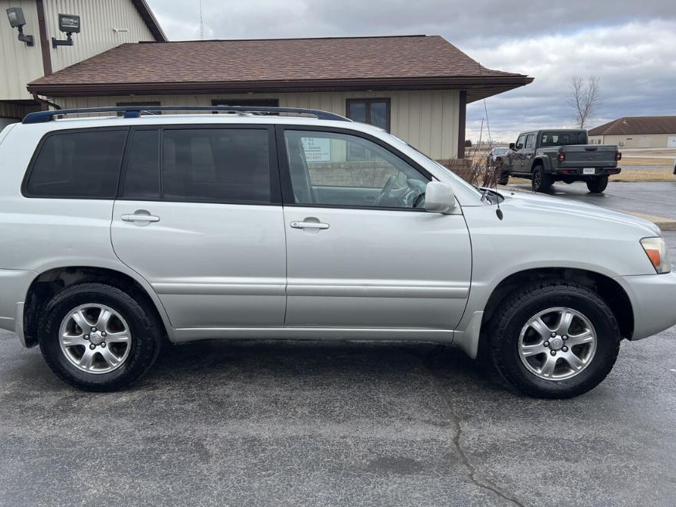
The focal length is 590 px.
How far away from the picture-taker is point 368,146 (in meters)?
3.97

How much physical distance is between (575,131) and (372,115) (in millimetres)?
9304

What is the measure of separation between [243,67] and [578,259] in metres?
12.4

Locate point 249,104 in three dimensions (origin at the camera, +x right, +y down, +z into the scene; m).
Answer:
(-2.14, -3.61, 14.29)

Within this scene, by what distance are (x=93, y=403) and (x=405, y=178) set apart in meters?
2.58

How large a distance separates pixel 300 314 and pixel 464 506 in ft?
5.33

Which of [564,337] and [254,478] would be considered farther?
[564,337]

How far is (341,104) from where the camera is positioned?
46.4 ft

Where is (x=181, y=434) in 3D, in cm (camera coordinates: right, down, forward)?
(-92, 107, 344)

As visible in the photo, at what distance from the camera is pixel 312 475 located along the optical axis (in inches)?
119

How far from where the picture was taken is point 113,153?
3975mm

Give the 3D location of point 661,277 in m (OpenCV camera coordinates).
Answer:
(2.08, 0.15, 3.87)

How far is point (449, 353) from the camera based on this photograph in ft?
16.1

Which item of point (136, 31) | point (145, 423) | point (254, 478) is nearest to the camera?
point (254, 478)

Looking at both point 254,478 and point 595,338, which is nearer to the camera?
point 254,478

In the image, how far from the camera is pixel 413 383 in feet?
13.9

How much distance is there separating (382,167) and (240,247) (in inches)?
43.1

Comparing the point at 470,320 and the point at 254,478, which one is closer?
the point at 254,478

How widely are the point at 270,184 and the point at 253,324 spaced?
954mm

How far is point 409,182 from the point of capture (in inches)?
156

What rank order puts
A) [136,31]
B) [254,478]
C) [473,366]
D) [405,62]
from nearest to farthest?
[254,478] → [473,366] → [405,62] → [136,31]

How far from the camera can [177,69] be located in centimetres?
1432

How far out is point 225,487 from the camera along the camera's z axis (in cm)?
291
